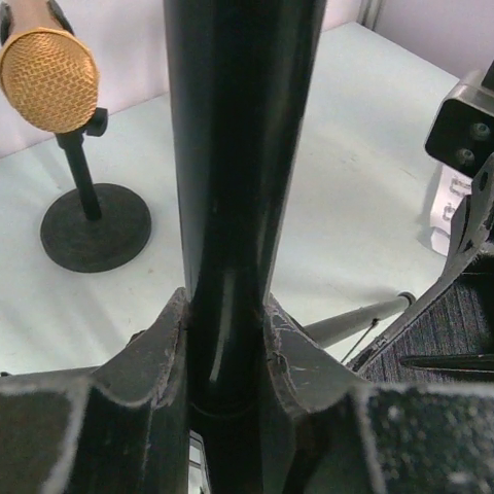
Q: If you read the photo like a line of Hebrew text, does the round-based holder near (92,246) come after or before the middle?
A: after
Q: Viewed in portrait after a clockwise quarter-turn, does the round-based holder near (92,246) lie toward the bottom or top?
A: top
